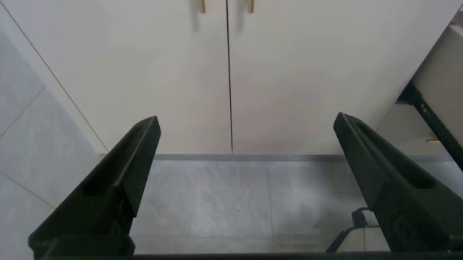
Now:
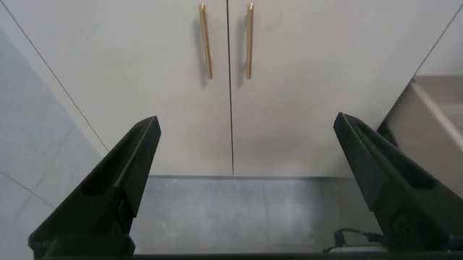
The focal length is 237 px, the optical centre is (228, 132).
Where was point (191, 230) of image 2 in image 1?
[184, 215]
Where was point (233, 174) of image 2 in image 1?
[232, 152]
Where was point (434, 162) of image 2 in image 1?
out of view
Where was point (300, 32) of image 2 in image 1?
out of view
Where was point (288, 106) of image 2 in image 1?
[297, 58]
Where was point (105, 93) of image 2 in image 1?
[75, 42]
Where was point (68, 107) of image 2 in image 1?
[33, 62]
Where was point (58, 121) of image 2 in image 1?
[21, 79]
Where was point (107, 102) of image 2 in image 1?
[79, 56]
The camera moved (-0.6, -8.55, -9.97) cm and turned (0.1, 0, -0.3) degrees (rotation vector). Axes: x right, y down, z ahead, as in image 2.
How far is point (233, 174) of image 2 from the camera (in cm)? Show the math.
Match in image 1: (232, 152)
Lens distortion: small
Corrected for the turn = (232, 152) rotated by (-0.1, 0, 0.3) degrees = (232, 152)
Disparity in y = 152 − 174 = -22 px
Pixels from centre = 152 − 132 = 20 px
Depth = (focal length × move down − pixels from centre × move ahead) / disparity = (237 × (-8.55) − 20 × (-9.97)) / (-22) = (-2026.35 − (-199.4)) / (-22) = -1826.95 / (-22) = 83.0 cm
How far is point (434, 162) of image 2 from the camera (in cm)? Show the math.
Match in image 1: out of view, so can't triangulate
Estimated depth ≈ 47.1 cm
